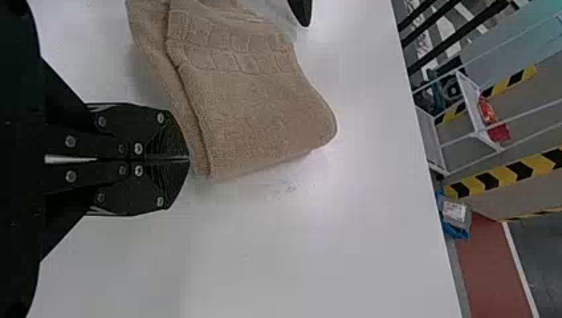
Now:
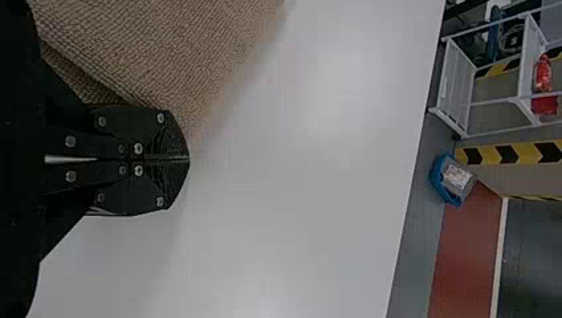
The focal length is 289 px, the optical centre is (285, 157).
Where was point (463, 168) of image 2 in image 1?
[457, 202]
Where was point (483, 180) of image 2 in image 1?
[477, 210]
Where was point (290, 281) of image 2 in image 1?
[389, 271]
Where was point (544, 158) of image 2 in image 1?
[519, 176]
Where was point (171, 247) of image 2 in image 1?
[321, 251]
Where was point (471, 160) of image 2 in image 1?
[460, 194]
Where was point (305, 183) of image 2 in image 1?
[375, 204]
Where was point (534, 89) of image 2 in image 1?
[486, 122]
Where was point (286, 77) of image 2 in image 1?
[344, 141]
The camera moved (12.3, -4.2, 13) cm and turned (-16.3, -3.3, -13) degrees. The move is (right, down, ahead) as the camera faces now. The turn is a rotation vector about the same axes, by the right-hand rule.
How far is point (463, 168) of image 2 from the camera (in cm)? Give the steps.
Match in image 1: (457, 202)
Lens distortion: small
With the camera's turn undone = (457, 202) rotated by (16.3, 3.3, 13) degrees = (470, 160)
Shift in y = 160 − 168 = -8 px, too small to triangulate
Estimated depth ≈ 178.4 cm
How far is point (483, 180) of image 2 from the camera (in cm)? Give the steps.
Match in image 1: (477, 210)
Lens distortion: small
With the camera's turn undone = (477, 210) rotated by (16.3, 3.3, 13) degrees = (487, 172)
Shift in y = 172 − 180 = -8 px, too small to triangulate
Estimated depth ≈ 214.2 cm
